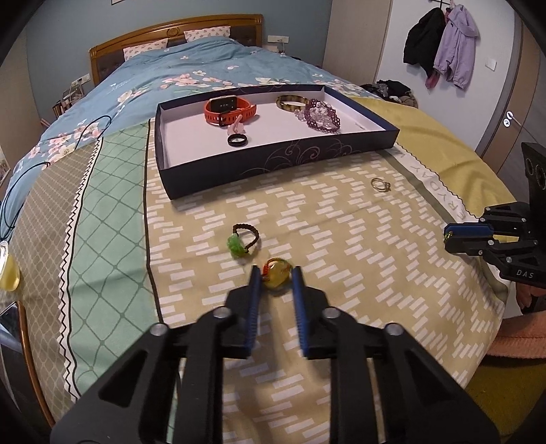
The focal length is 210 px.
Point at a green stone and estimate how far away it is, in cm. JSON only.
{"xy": [235, 245], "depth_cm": 13.3}
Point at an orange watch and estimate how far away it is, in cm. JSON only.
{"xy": [232, 103], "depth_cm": 27.3}
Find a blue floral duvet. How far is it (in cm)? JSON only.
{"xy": [192, 70], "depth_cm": 71.0}
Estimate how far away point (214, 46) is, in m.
1.254
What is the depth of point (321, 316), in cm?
7.6
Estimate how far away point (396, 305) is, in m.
0.121
